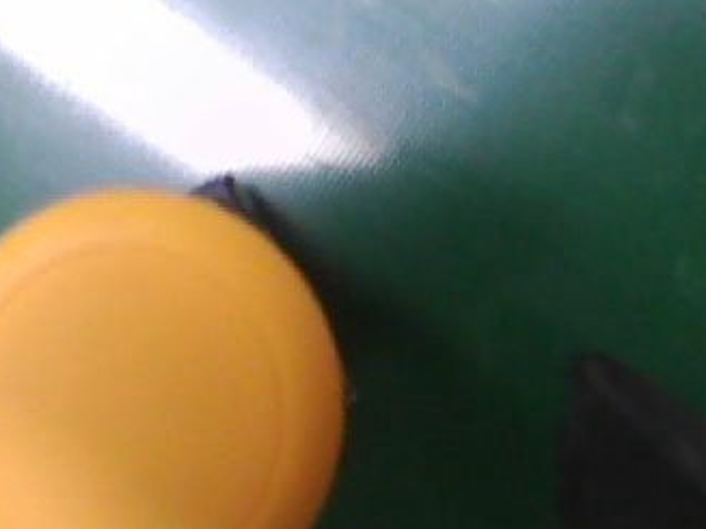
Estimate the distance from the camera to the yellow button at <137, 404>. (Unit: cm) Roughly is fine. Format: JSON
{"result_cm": 10}

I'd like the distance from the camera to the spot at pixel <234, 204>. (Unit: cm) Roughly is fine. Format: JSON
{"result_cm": 17}

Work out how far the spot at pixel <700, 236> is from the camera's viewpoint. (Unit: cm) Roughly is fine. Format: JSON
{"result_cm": 17}

